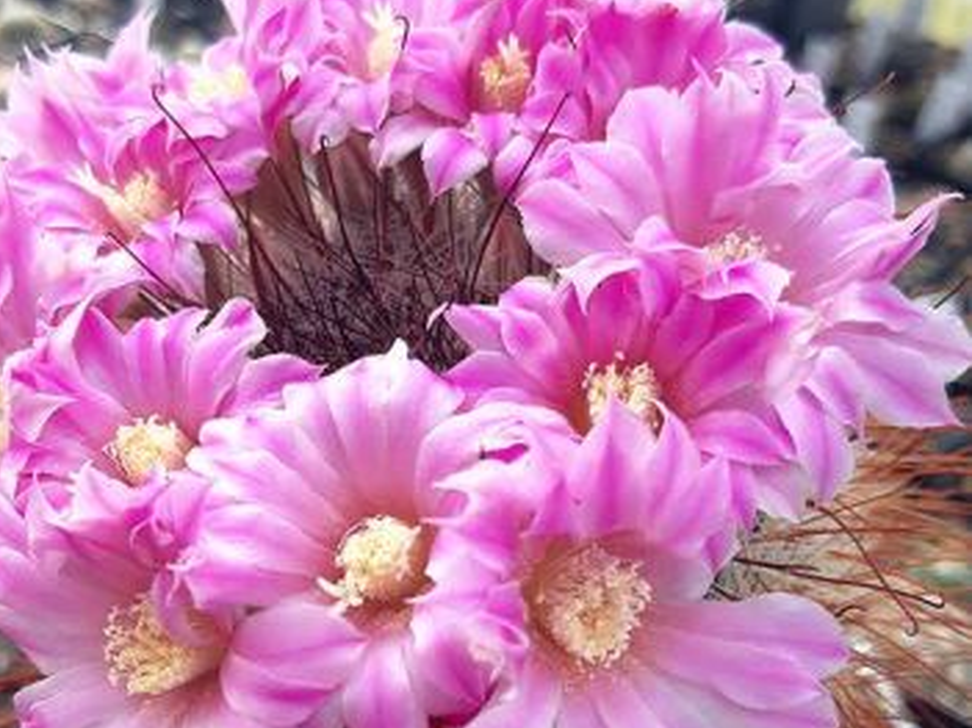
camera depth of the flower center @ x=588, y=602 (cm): 26.9
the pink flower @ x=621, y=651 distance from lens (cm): 27.1
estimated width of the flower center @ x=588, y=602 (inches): 0.5
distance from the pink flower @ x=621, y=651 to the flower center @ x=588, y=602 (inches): 0.3
